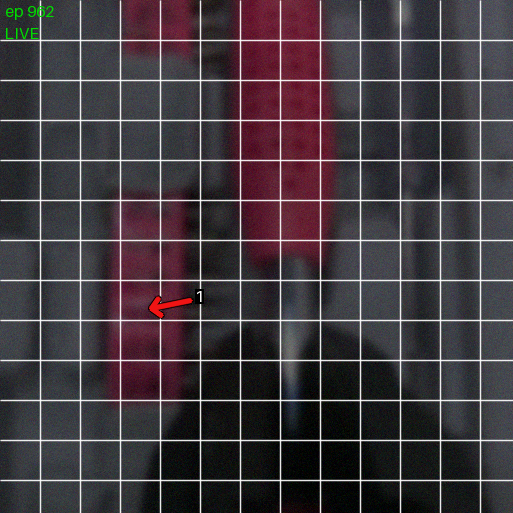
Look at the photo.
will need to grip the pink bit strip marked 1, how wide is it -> 0.016 m
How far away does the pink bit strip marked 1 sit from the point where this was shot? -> 0.109 m
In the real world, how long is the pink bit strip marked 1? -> 0.045 m
